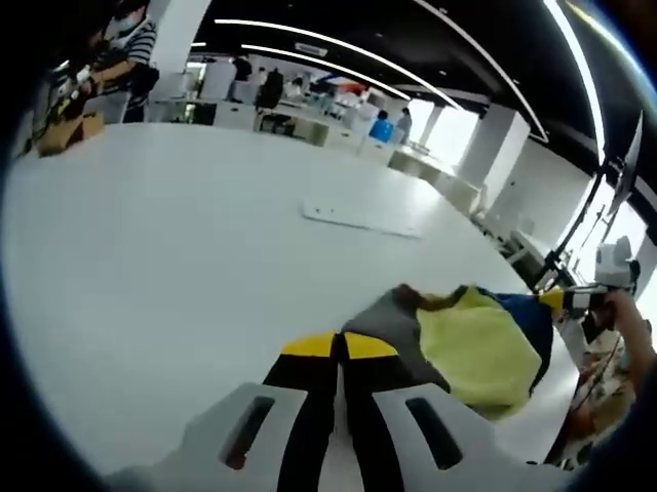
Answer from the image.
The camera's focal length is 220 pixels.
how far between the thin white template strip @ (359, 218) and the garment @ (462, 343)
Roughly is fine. 31 centimetres
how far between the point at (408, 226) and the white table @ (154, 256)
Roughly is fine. 51 centimetres
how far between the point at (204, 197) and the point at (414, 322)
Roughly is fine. 38 centimetres
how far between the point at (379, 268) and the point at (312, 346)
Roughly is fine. 26 centimetres
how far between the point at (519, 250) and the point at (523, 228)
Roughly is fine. 51 centimetres
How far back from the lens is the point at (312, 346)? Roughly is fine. 9 centimetres
